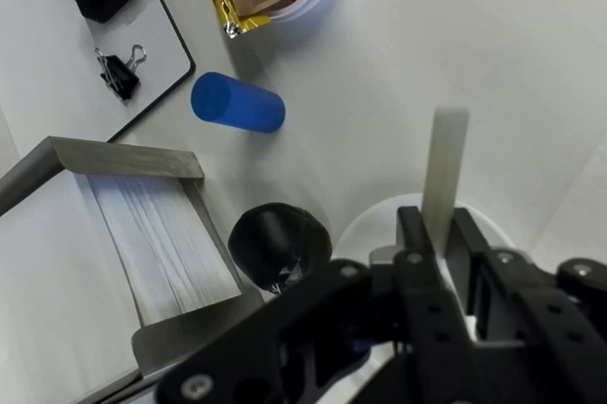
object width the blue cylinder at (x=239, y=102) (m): 0.029
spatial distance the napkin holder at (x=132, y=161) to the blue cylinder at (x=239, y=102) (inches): 3.2
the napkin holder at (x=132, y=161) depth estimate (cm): 30.0
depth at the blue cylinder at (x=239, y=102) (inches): 11.1
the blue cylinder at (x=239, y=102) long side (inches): 2.6
